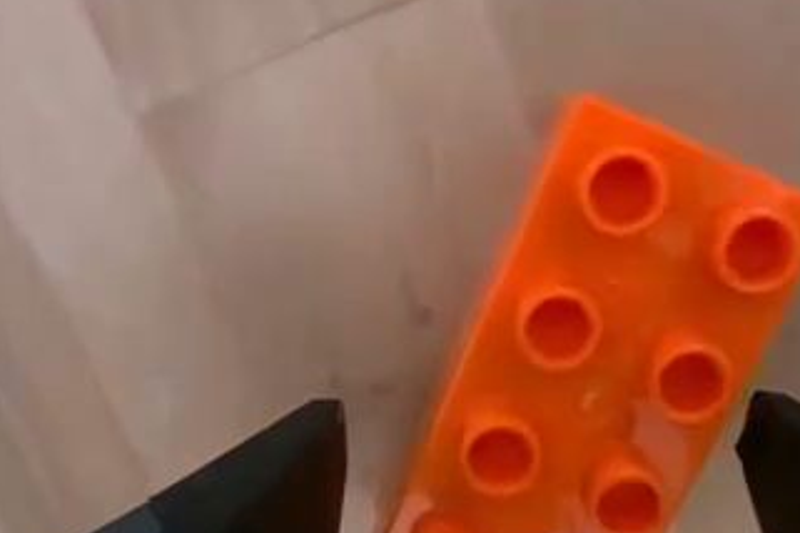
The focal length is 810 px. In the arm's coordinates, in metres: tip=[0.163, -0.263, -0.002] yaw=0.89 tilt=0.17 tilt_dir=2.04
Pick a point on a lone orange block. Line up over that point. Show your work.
Lone orange block: at (599, 382)
Going straight down, the gripper lands at: (544, 442)
Error right in the picture: about 0.004 m
Error up in the picture: about 0.013 m
Picture right, in the arm's axes = (cos(yaw), sin(yaw)) = (cos(0.89), sin(0.89)) = (0.629, 0.777)
Picture up, in the arm's axes = (-sin(yaw), cos(yaw)) = (-0.777, 0.629)
Move = error right * picture right + error up * picture up = 0.004 * (0.629, 0.777) + 0.013 * (-0.777, 0.629) = (-0.008, 0.011) m
Target = tip + move = (0.163, -0.263) + (-0.008, 0.011) = (0.155, -0.252) m
Length of the move = sqrt((-0.008)^2 + 0.011^2) = 0.014 m
Lined up before moving (within 0.02 m)? 0.014 < 0.02, so yes
